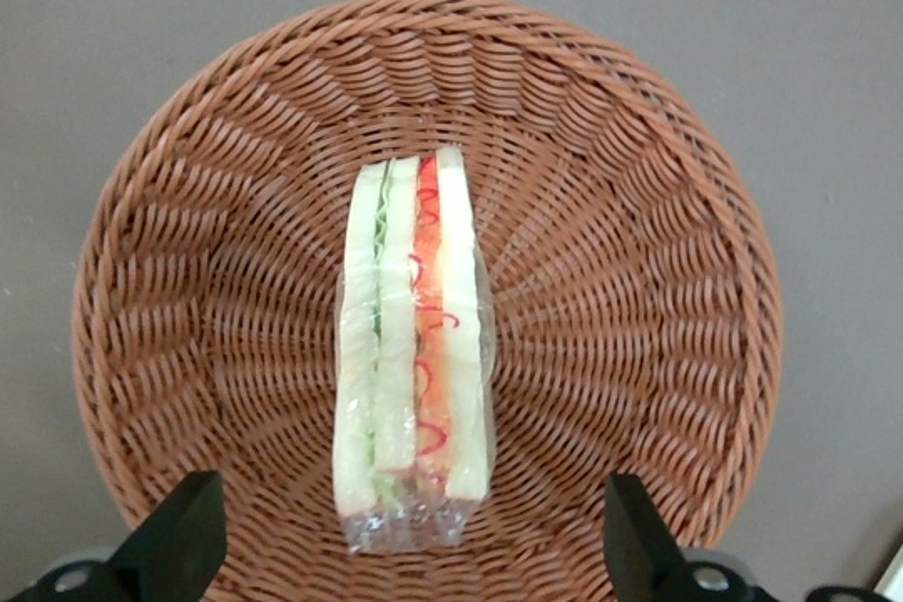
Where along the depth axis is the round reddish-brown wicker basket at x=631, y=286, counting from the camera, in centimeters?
30.4 centimeters.
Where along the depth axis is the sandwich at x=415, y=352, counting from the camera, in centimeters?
21.7 centimeters.
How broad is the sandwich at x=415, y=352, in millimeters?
The sandwich at x=415, y=352: about 53 millimeters.
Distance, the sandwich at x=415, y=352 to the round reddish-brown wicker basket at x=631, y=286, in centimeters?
approx 12.9 centimeters
